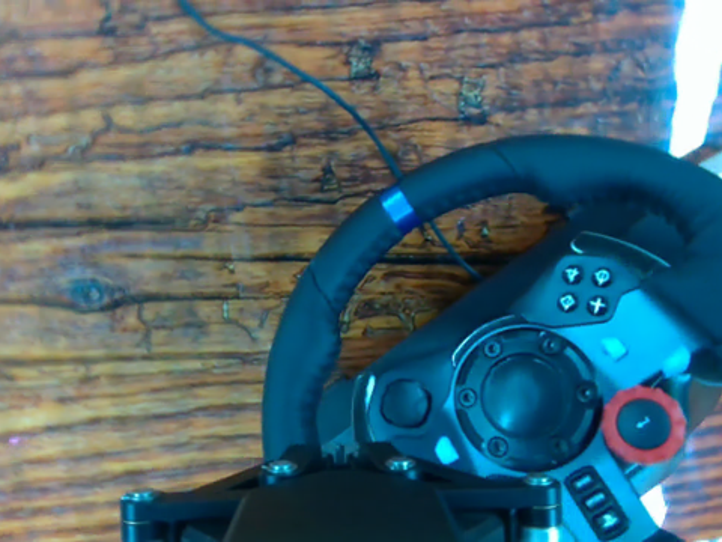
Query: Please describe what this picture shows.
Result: A black gaming steering wheel with several buttons and a red-rimmed dial rests on a worn wooden surface, with part of a dark gripper visible at the bottom edge.
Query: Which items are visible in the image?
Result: A gaming steering wheel, a dark cable, a wooden surface and part of a gripper are visible.
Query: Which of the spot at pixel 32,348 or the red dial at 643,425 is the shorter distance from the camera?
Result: The red dial at 643,425
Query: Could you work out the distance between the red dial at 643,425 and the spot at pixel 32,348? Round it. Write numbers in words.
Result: Thirty-nine centimetres
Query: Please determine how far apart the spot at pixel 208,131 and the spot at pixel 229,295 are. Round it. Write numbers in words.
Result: Eleven centimetres
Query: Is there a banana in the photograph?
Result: No, there is no banana in the photograph.
